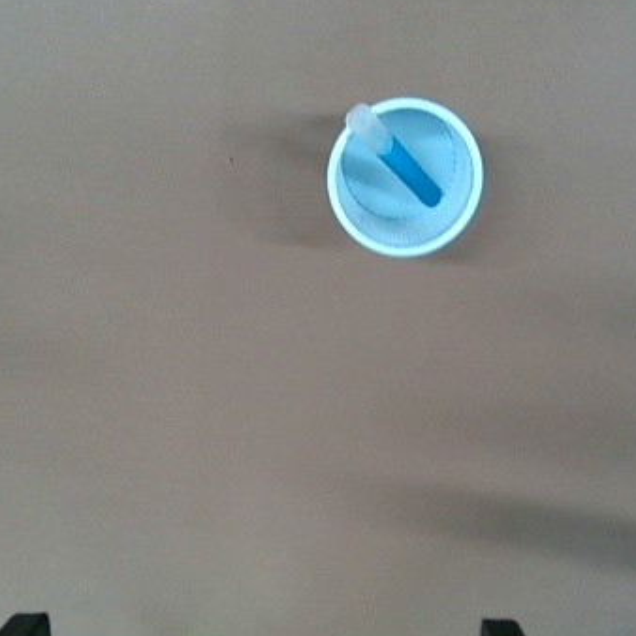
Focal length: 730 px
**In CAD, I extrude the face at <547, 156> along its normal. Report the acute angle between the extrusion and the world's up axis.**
0 deg

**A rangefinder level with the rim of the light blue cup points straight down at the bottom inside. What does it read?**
9.3cm

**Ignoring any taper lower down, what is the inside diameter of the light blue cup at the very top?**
8.1cm

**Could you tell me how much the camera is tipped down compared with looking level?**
72 deg

